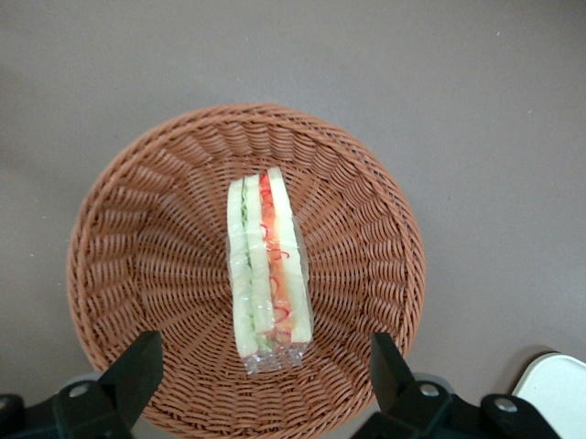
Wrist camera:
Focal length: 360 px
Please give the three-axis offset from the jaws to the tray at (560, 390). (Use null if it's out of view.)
29.1 cm to the right, 15.5 cm down, 18.3 cm forward.

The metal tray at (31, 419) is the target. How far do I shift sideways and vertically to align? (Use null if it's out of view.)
null

